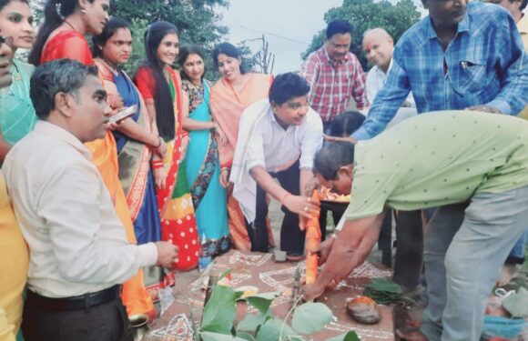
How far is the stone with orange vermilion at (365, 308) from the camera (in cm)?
243.0
